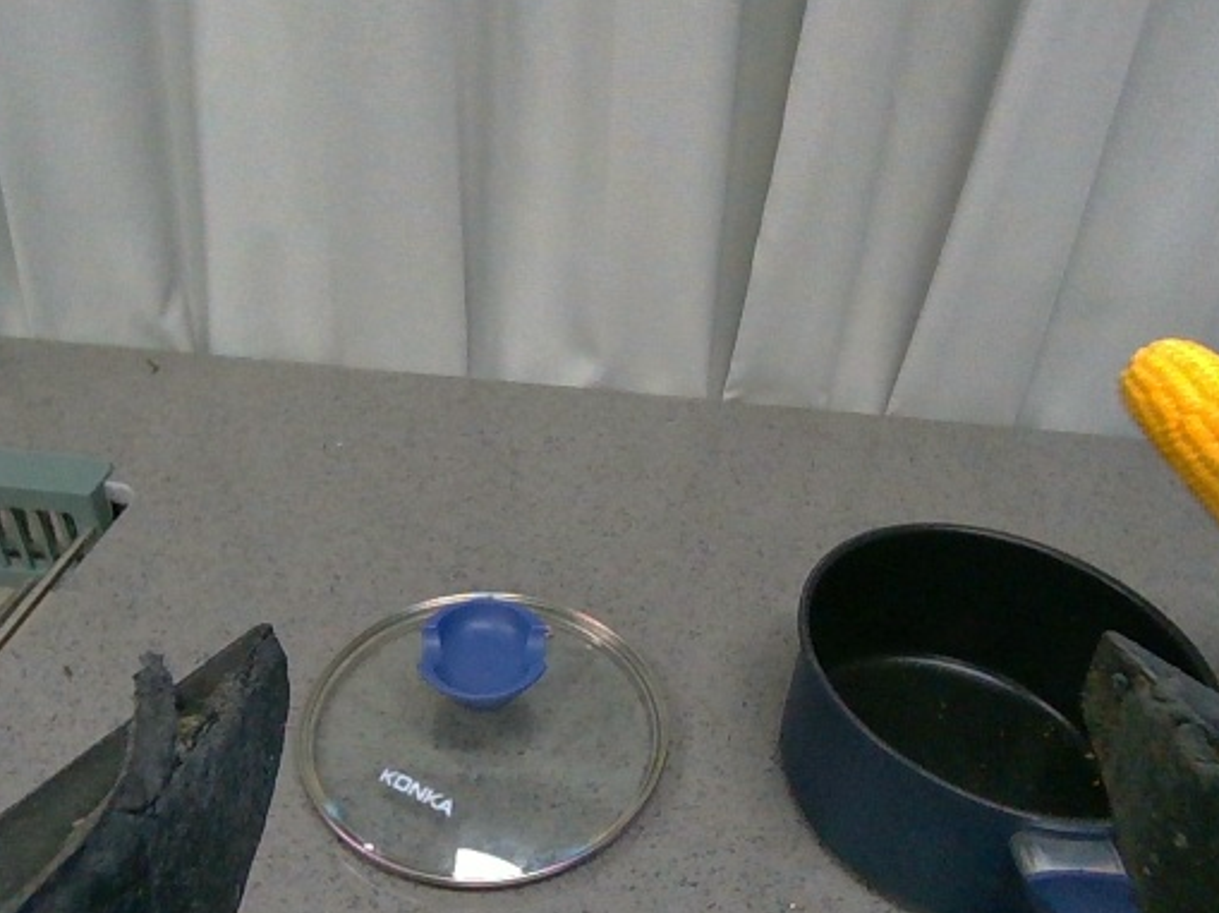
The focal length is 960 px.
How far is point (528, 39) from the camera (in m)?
0.605
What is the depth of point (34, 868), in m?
0.065
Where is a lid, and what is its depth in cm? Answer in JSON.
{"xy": [482, 741], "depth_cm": 44.4}
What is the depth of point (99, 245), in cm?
70.8
